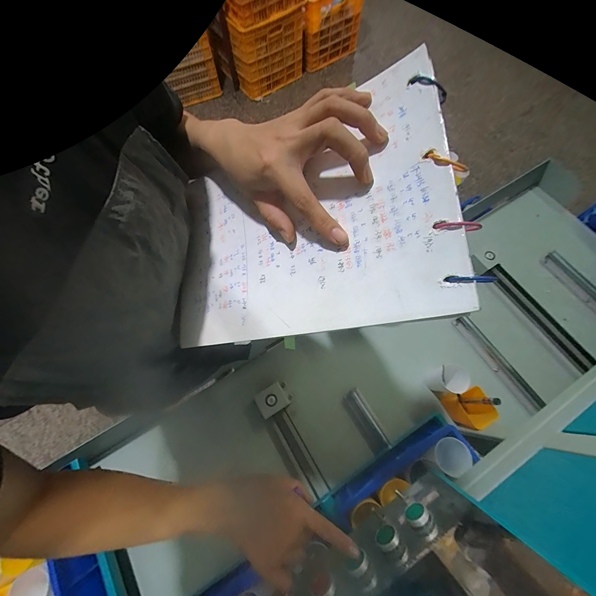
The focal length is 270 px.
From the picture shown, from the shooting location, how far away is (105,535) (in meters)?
0.271

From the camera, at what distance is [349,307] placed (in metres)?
0.211

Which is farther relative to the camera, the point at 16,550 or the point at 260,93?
the point at 260,93

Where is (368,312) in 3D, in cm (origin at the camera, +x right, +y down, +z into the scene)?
(5.2, 1.1, 20.2)

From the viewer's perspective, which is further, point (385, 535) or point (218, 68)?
point (218, 68)

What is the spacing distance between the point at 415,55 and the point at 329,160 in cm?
9.0

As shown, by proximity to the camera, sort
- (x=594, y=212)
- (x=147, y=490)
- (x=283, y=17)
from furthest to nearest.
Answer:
(x=283, y=17)
(x=594, y=212)
(x=147, y=490)

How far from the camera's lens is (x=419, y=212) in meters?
0.189

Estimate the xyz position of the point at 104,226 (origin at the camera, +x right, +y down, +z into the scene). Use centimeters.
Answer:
(-14.5, -5.4, 20.5)

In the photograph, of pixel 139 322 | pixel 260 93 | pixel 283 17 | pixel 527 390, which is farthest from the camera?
pixel 260 93

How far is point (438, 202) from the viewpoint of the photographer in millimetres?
182

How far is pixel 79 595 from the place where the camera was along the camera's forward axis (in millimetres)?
481

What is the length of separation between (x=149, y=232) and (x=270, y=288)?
4.50 inches

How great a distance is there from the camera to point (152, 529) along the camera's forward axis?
0.280 metres

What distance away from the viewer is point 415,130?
0.195 m

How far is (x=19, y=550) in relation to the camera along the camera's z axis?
0.247m

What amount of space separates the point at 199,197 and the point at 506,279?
79.9cm

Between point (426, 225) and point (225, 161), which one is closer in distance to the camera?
point (426, 225)

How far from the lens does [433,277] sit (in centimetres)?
17.7

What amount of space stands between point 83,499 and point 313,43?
2135 millimetres

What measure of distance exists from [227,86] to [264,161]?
1969 millimetres

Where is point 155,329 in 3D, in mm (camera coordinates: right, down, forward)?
(-137, 30, 260)

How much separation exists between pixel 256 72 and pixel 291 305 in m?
1.892
